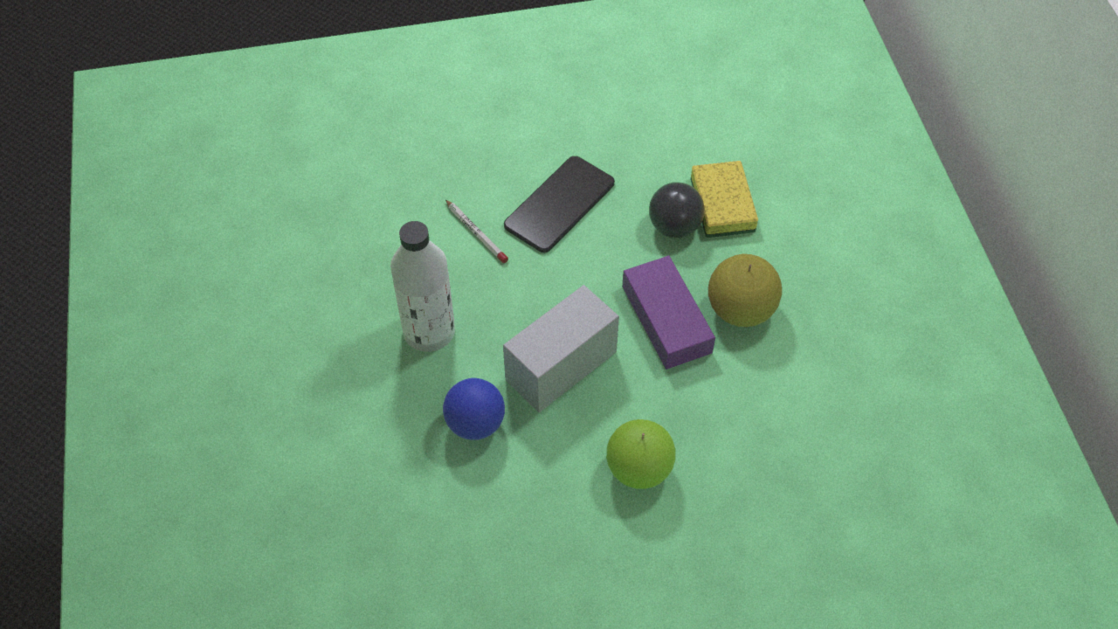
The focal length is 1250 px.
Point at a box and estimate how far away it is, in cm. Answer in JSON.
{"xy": [668, 312], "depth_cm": 141.0}
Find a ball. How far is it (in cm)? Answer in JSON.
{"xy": [473, 409], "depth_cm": 130.8}
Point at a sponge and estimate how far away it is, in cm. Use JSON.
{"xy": [725, 198], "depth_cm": 151.4}
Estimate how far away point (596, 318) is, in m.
1.356
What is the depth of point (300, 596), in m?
1.259
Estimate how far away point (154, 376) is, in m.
1.402
